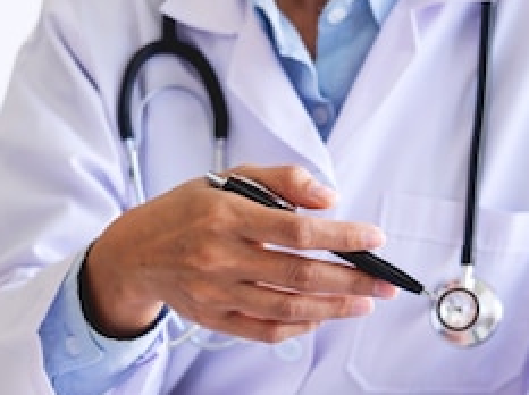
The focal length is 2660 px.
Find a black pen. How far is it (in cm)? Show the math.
Position in the image: (353, 257)
Opposite edges: (210, 173), (423, 293)
Size in pixels = √((423 - 210)² + (293 - 173)²) = 244 px
Real size ≈ 12.7 cm
Distance from the camera = focal length × real size / size in pixels = 2660 × 12.7 / 244 = 138.5 cm
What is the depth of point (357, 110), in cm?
165.8
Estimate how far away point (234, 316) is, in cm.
145.4
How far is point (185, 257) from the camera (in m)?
1.423
